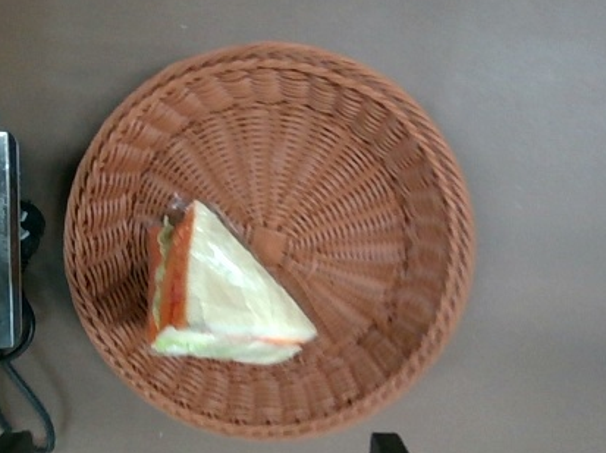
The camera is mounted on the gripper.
Would the claim that the sandwich seen at (220, 308) is larger than the basket seen at (325, 166) be incorrect for the real objects?
yes
Lit by the same flash from equal distance, which of the sandwich seen at (220, 308) or the basket seen at (325, 166) would block more of the light?
the basket
